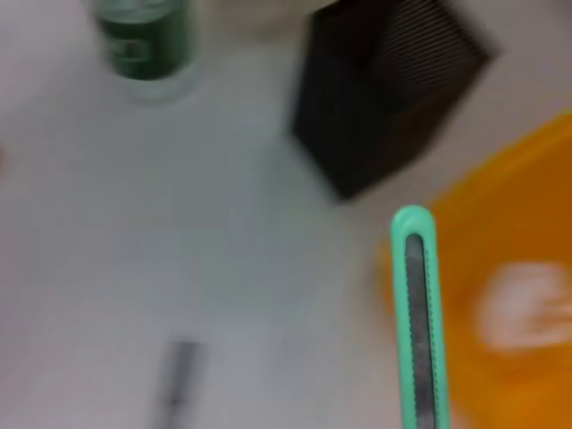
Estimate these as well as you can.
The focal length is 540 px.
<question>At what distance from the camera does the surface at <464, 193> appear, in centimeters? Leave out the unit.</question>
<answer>26.3</answer>
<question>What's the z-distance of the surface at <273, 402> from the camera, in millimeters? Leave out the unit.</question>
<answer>311</answer>
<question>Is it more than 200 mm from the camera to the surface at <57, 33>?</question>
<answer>yes</answer>
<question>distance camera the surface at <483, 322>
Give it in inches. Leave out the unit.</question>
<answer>12.4</answer>
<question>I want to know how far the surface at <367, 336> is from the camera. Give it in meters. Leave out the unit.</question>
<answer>0.329</answer>
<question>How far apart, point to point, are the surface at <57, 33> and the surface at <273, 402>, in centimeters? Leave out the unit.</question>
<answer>30.1</answer>
